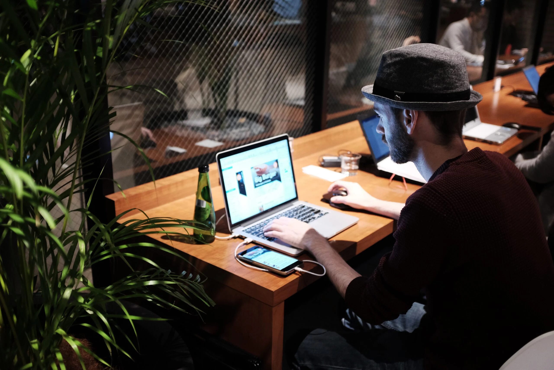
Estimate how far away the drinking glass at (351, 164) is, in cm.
235.9
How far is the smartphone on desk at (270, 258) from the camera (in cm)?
148.2
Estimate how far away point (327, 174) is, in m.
2.314
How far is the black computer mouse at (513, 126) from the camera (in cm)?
315.4
